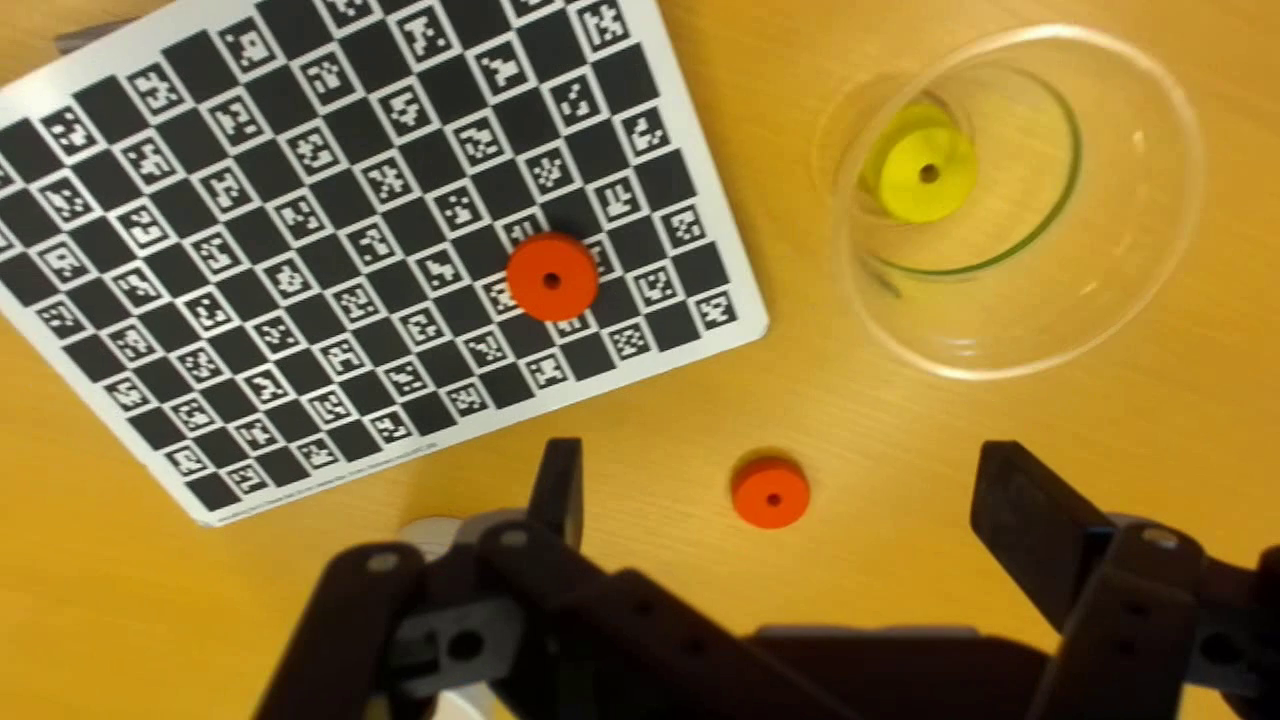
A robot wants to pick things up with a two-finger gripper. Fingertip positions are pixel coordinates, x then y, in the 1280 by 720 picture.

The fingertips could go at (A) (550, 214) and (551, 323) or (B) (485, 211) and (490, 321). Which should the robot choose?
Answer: A

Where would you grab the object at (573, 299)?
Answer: [[482, 252], [622, 288]]

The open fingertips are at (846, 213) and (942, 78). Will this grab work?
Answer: Yes

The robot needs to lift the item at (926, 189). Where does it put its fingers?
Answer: [[861, 228], [958, 81]]

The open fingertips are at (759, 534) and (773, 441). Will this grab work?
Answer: Yes

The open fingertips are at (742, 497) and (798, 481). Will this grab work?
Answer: No

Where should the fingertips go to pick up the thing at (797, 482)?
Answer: [[712, 502], [828, 476]]

